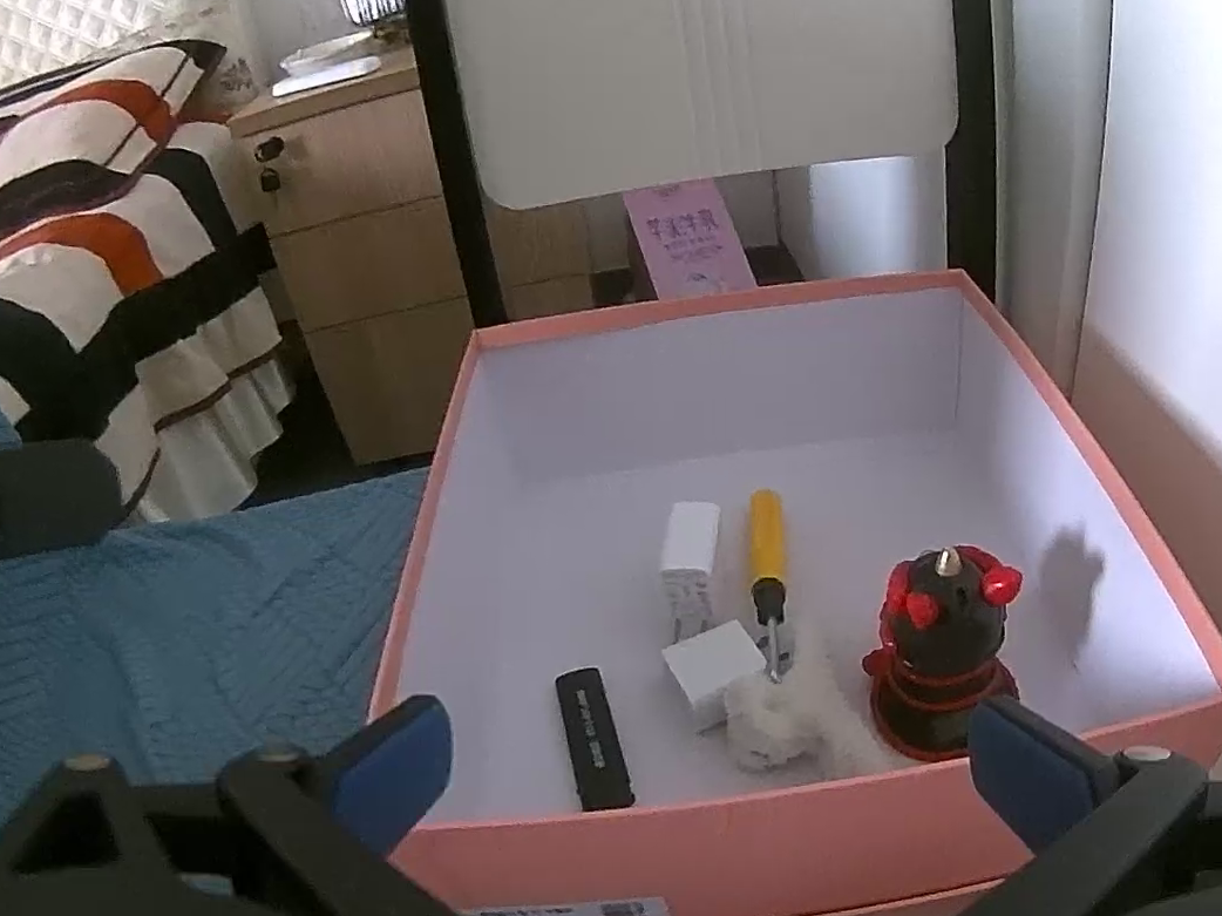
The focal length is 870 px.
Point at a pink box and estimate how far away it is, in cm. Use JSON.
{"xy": [687, 242], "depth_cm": 133.2}
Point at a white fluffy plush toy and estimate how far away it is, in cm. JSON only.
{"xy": [786, 718], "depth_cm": 36.0}
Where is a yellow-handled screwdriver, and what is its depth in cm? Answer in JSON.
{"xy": [766, 511], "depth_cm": 48.5}
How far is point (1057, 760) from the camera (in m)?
0.096
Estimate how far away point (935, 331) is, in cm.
51.6
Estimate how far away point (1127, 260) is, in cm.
40.9
